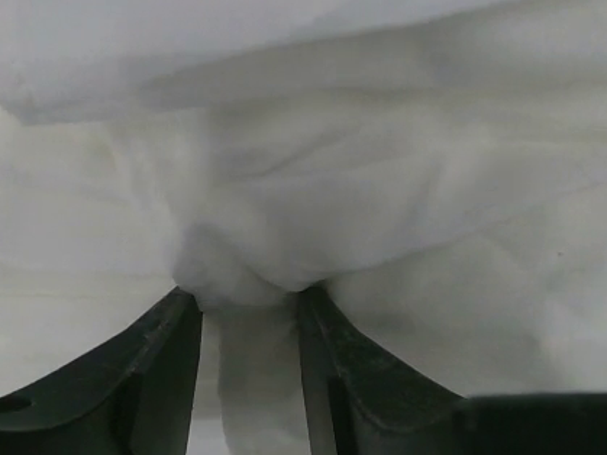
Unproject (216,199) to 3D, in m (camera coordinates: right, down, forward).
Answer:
(-0.022, -0.007, 0.139)

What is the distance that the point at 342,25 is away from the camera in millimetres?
126

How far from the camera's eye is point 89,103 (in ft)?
0.450

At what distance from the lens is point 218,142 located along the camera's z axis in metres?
0.137

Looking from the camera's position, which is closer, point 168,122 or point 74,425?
point 74,425

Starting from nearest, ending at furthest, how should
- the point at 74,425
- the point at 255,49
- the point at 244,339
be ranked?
the point at 74,425, the point at 255,49, the point at 244,339

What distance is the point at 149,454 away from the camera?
0.317 ft

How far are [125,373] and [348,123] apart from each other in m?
0.076

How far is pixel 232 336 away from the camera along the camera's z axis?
15.2cm

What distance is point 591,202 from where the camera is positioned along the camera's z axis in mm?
131

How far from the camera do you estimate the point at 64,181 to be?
14.8 cm

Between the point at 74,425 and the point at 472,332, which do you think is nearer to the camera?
the point at 74,425

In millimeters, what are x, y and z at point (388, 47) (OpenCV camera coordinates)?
(19, -40, 127)

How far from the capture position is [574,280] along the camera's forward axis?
0.133 metres

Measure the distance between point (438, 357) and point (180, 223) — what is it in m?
0.073

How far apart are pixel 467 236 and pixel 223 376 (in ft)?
0.243

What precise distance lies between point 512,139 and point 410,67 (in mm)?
28

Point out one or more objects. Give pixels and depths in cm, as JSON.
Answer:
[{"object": "white skirt", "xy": [383, 96], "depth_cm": 13.2}]
